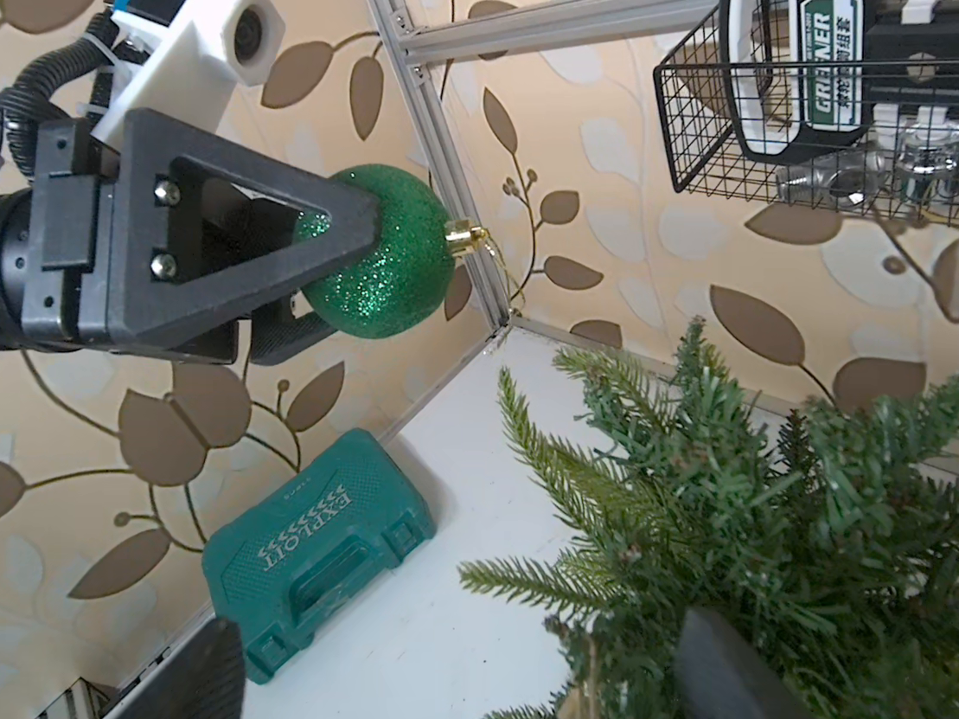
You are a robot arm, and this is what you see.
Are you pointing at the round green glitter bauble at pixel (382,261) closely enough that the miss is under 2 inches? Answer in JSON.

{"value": true}

